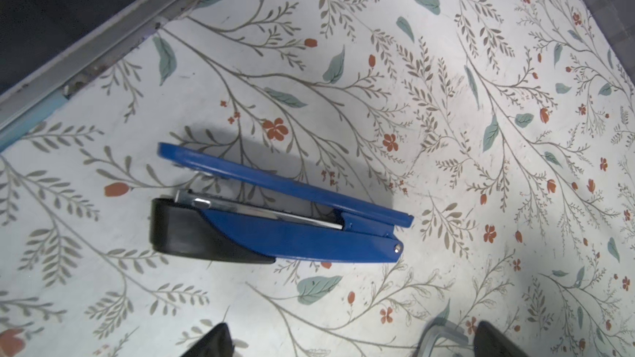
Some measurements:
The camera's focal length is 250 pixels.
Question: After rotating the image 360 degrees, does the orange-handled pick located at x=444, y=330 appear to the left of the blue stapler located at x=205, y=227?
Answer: No

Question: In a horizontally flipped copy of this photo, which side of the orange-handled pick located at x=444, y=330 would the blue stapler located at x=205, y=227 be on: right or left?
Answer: Right

